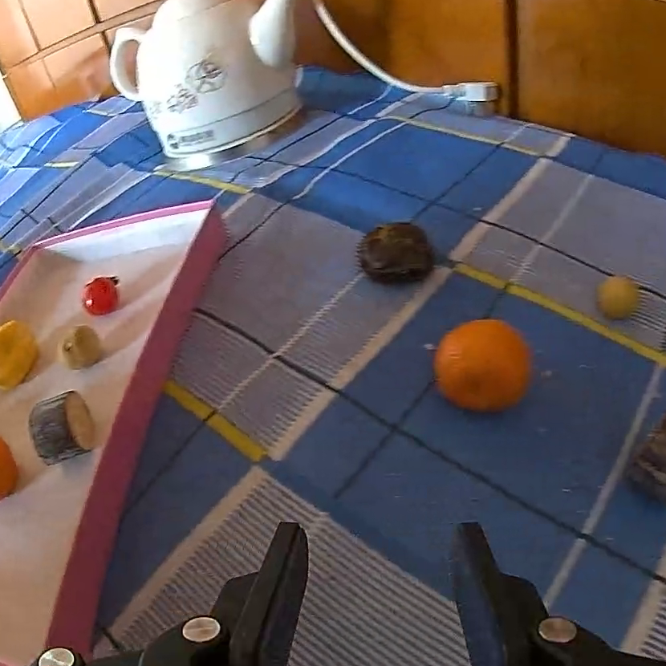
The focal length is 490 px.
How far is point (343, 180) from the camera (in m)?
0.336
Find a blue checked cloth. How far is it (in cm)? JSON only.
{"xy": [332, 403], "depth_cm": 23.0}
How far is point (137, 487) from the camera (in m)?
0.213
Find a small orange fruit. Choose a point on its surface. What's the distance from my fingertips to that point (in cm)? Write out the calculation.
Where the fingertips would meet: pixel (383, 539), depth ~ 12.9 cm
Small orange fruit: pixel (484, 359), depth ~ 19.7 cm
Forward = object depth - fingertip depth = 19.7 - 12.9 = 6.8 cm
Right of the fingertips ~ 4.2 cm
Down from the fingertips ~ -5.4 cm
Total distance = sqrt(forward**2 + right**2 + down**2) = sqrt(6.8**2 + 4.2**2 + (-5.4)**2) = 9.6 cm
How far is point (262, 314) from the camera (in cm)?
26.9
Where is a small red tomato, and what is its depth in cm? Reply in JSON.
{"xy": [100, 298], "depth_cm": 27.3}
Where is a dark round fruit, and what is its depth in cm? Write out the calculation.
Pixel: (395, 250)
Edges: (358, 252), (432, 252)
Apparent size = 432 - 358 = 74 px
Actual size ~ 4.1 cm
Distance = focal length * actual size / apparent size = 490 * 4.1 / 74 = 27.1 cm
